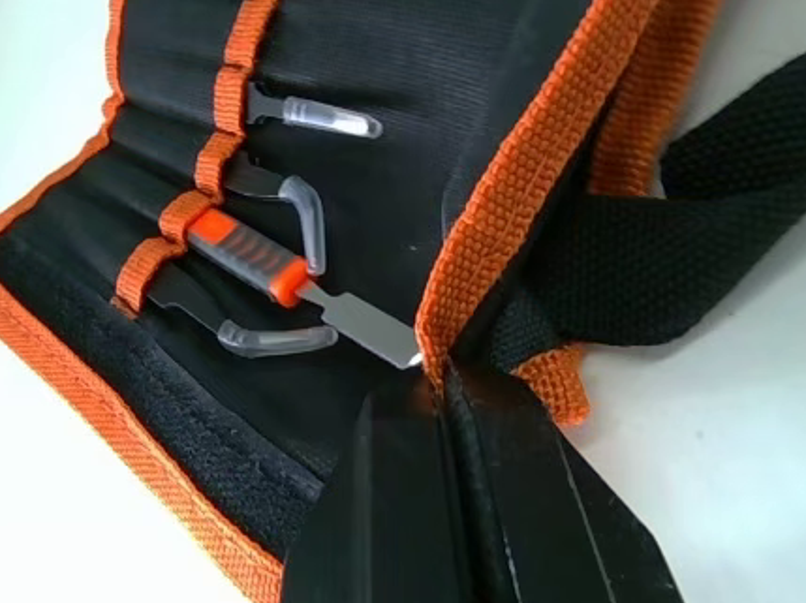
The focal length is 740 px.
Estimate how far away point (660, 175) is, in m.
0.107
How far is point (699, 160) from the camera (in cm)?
10.1
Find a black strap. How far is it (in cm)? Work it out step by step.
Position in the image: (705, 222)
Opposite edges: (662, 159), (734, 282)
Span in pixels = sqrt((734 - 662)**2 + (282 - 159)**2) = 143 px
Actual span ~ 2.0 cm
Depth = focal length * actual span / span in pixels = 740 * 2.0 / 143 = 10.3 cm
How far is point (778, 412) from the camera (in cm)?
9.7
